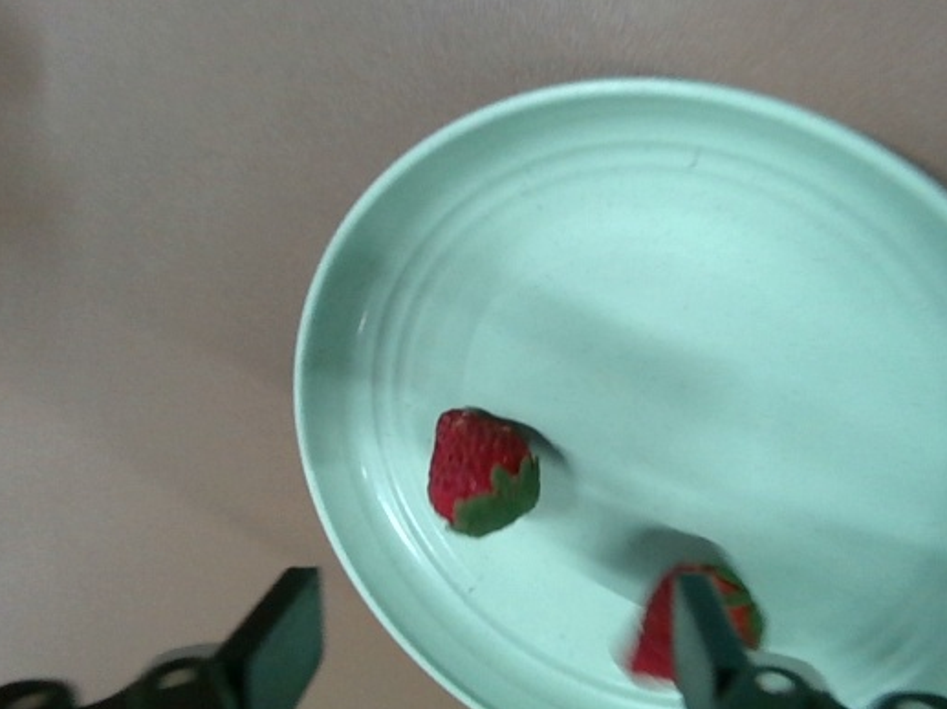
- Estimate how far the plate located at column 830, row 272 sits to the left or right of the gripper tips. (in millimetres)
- Around 76 millimetres to the right.
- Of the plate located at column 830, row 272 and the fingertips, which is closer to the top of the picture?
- The plate located at column 830, row 272 is nearer the top of the picture than the fingertips.
